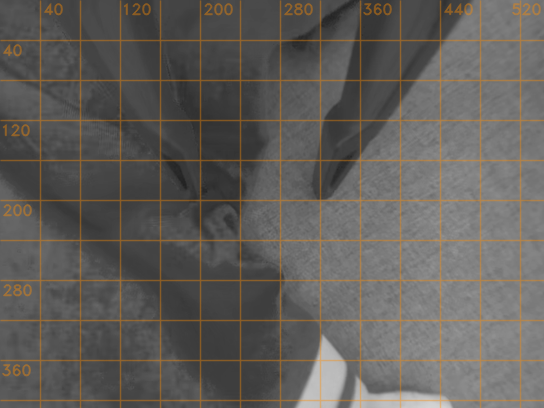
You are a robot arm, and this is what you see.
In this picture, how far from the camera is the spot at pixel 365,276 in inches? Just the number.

3.9

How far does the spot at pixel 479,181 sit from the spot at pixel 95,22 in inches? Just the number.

4.5

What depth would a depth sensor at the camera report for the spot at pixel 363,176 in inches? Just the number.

3.9

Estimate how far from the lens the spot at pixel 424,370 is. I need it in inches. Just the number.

3.9

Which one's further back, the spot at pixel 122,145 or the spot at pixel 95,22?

spot at pixel 122,145

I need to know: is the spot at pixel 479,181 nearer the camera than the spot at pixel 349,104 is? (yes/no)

No

